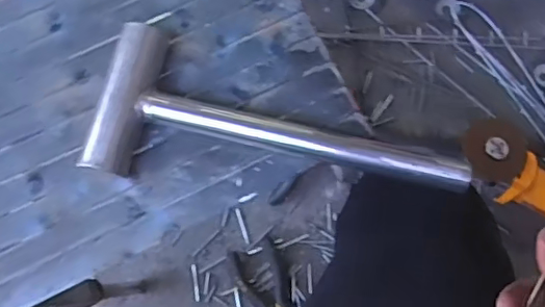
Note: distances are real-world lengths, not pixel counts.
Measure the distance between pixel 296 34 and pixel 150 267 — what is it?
0.487 metres

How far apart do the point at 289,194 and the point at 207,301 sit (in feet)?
0.622

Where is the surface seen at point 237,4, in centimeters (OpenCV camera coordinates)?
(-2.9, -13.0, 51.4)

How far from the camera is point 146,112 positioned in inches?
18.43

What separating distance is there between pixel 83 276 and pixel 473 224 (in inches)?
12.94

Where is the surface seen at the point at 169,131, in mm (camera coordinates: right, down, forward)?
(-84, -19, 500)

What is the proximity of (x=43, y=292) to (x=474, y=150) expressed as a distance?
531 mm

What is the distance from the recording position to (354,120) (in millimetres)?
476

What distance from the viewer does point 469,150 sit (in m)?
0.753

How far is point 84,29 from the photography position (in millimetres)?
520

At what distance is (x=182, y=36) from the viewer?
0.510 metres

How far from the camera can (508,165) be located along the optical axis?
2.480ft

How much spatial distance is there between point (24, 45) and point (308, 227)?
47.6cm

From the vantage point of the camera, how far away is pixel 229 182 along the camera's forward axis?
0.480 m

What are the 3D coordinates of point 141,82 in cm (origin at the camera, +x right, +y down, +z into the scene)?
(-10.1, -5.6, 47.4)

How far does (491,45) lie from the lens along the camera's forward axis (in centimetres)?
85.8

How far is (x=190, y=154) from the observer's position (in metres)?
0.489
